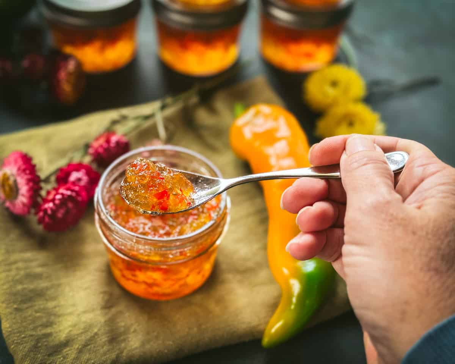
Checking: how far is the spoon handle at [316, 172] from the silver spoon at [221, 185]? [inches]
It comes to 1.9 inches.
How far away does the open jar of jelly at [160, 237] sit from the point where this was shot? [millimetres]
Looks like 386 millimetres.
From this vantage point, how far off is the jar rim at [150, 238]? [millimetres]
About 365 millimetres.
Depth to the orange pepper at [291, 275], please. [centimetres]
38.7 centimetres from the camera.
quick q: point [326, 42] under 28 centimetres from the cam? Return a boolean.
false
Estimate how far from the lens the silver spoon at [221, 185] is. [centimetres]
38.0 centimetres or so.
